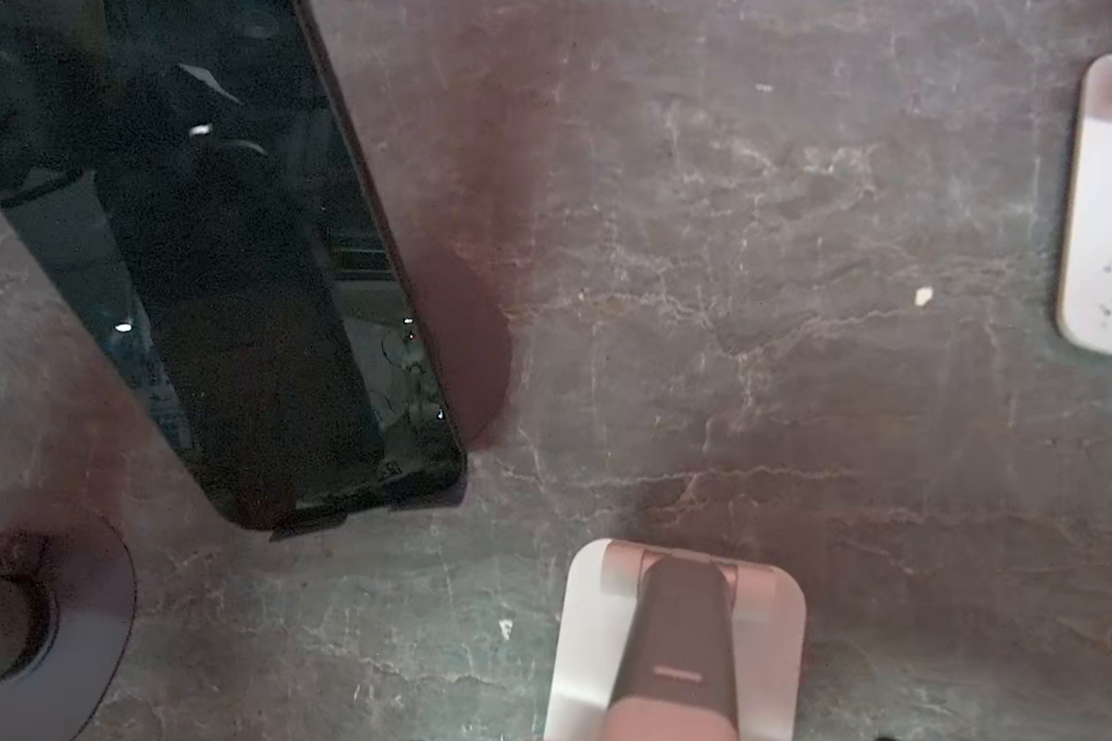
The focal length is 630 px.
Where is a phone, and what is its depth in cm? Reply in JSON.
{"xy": [100, 35], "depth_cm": 11.2}
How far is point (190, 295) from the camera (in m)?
0.140
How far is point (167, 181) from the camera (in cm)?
12.7
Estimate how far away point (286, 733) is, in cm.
20.0
